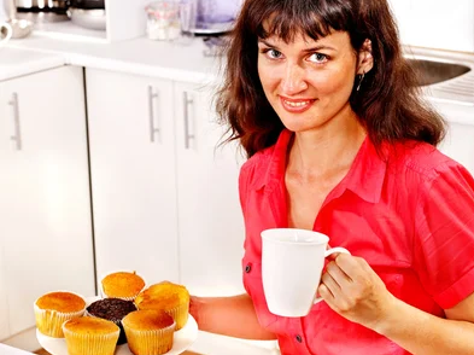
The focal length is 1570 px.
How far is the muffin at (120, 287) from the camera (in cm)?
220.6
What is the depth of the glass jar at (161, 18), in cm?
430.8
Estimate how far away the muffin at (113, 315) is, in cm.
213.9
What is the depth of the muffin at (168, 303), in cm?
213.4
